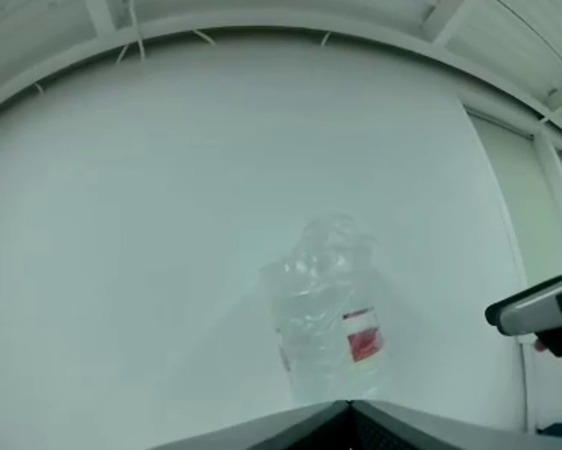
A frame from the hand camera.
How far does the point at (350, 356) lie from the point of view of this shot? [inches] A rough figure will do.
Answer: About 15 inches
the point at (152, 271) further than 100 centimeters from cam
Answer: No
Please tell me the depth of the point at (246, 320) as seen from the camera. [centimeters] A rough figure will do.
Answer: About 73 centimeters
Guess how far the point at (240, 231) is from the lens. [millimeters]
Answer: About 835 millimeters
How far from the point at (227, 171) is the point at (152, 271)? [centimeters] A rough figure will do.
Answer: About 45 centimeters
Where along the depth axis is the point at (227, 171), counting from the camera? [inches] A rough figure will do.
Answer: About 36 inches
